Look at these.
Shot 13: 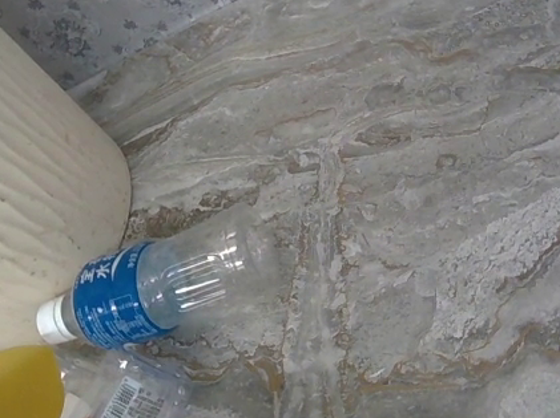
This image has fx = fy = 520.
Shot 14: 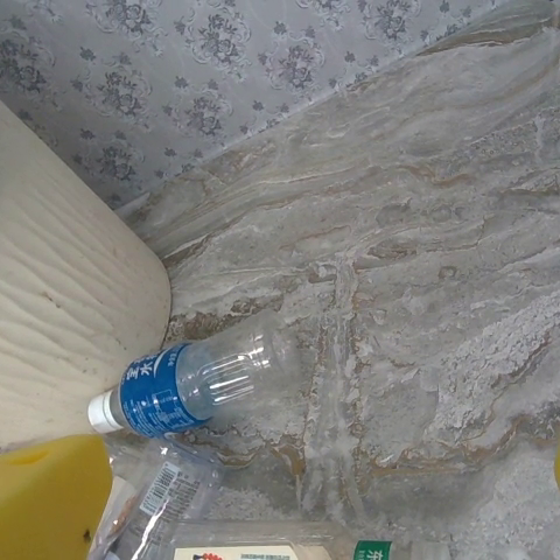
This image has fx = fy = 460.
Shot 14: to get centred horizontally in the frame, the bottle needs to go right.
